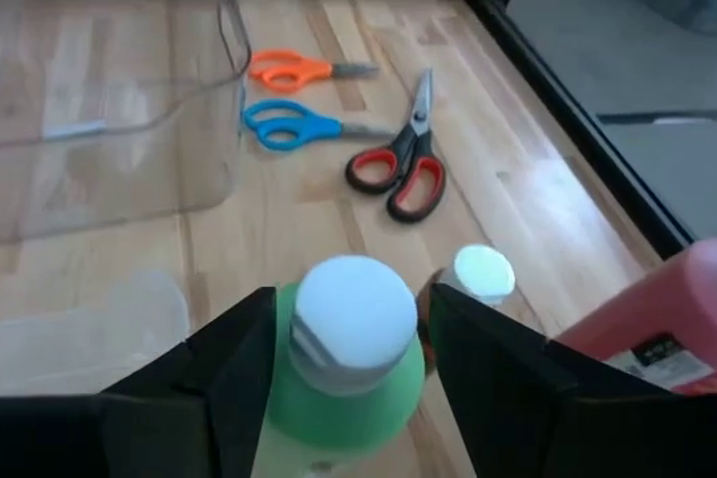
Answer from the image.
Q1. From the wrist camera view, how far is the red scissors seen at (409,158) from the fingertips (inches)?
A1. ~10.3 in.

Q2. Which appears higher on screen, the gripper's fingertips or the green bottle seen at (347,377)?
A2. The gripper's fingertips.

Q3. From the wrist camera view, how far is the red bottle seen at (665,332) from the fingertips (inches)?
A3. ~4.9 in.

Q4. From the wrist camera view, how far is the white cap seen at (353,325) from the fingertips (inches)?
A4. ~0.7 in.

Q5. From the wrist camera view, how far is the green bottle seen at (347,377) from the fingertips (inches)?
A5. ~0.8 in.

